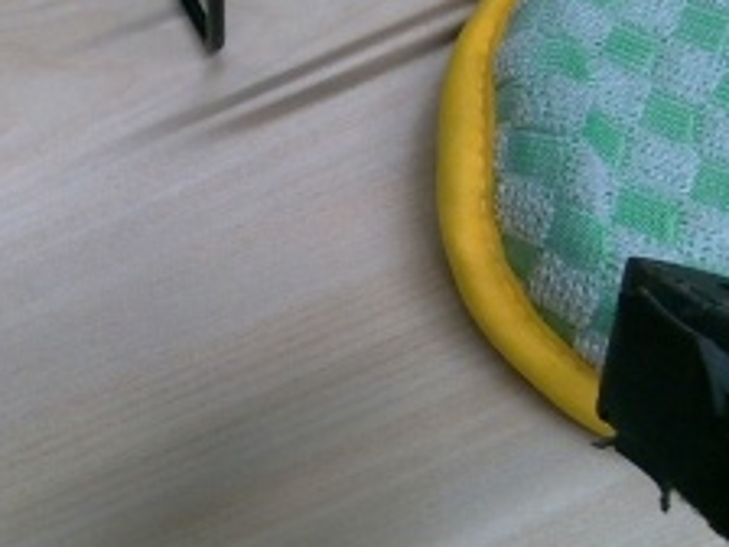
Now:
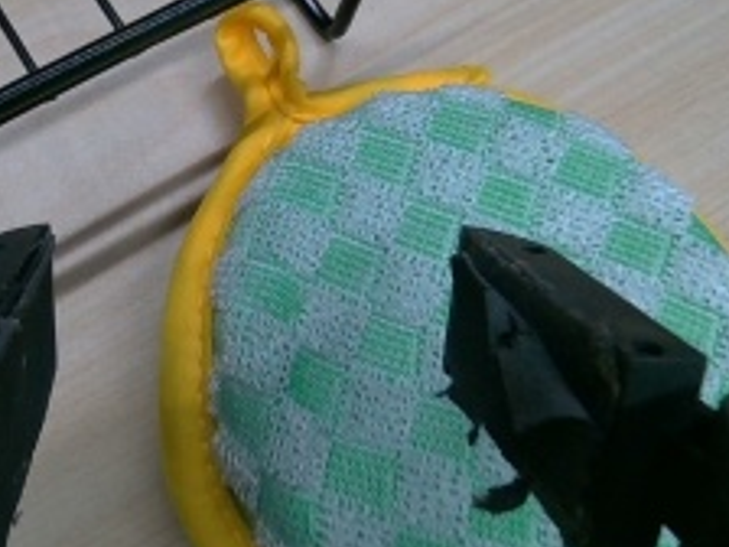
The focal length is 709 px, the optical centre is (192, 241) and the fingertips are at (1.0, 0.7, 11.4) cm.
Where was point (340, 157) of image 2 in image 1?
out of view
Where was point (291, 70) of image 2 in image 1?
out of view
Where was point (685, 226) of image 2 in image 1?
out of view
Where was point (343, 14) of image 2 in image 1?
out of view
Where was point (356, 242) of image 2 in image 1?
[636, 32]
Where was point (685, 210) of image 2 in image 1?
out of view
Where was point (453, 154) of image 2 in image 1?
out of view
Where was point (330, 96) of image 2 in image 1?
out of view
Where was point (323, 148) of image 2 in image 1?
out of view
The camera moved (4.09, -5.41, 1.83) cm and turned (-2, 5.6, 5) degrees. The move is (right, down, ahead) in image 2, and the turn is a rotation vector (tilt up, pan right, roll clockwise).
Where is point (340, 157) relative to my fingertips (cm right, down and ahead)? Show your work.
Match in image 1: out of view, so can't triangulate
Estimated depth ≈ 13.3 cm
Right of the camera = (x − centre x) × depth ÷ focal length = (340 − 192) × 13.3 ÷ 709 = 2.8 cm
Down from the camera = (y − centre y) × depth ÷ focal length = (157 − 241) × 13.3 ÷ 709 = -1.6 cm
Offset = (right, down, depth) − fingertips = (2.8, -1.6, 13.3) − (1.0, 0.7, 11.4) = (1.8, -2.3, 1.9) cm
Would the fingertips close on that exact spot? no
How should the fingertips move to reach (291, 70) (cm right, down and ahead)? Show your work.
Match in image 1: out of view, so can't triangulate
Estimated depth ≈ 15.0 cm
Right of the camera = (x − centre x) × depth ÷ focal length = (291 − 192) × 15.0 ÷ 709 = 2.1 cm
Down from the camera = (y − centre y) × depth ÷ focal length = (70 − 241) × 15.0 ÷ 709 = -3.6 cm
Offset = (right, down, depth) − fingertips = (2.1, -3.6, 15.0) − (1.0, 0.7, 11.4) = (1.1, -4.3, 3.6) cm
Would the fingertips close on that exact spot? no
